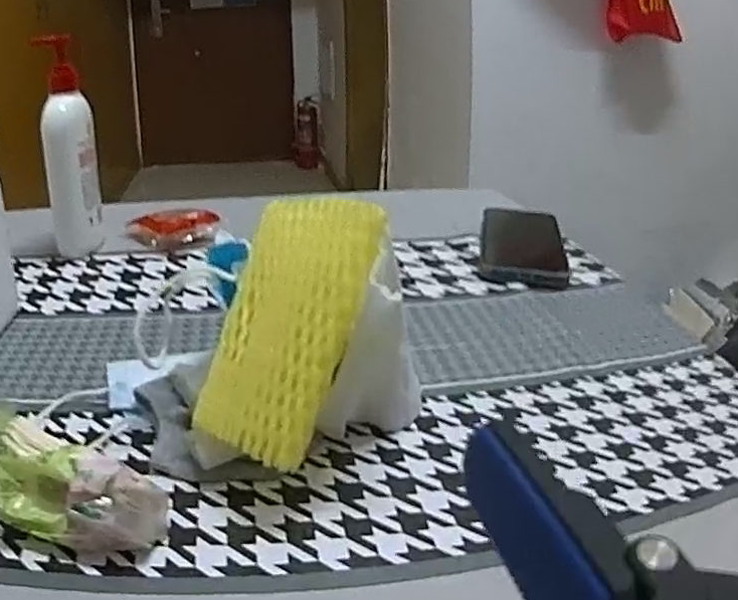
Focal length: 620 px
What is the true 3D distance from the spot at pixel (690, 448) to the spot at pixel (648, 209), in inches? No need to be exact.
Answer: The distance is about 61 inches.
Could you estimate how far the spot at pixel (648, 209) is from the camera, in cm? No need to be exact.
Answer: About 167 centimeters from the camera.
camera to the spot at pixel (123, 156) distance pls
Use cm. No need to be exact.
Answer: 326 centimeters from the camera.
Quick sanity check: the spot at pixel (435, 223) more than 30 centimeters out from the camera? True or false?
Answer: true
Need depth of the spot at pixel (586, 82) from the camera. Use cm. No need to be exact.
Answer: Roughly 148 centimeters from the viewpoint.
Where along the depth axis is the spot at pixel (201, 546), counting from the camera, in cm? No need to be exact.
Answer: The depth is 24 centimeters.
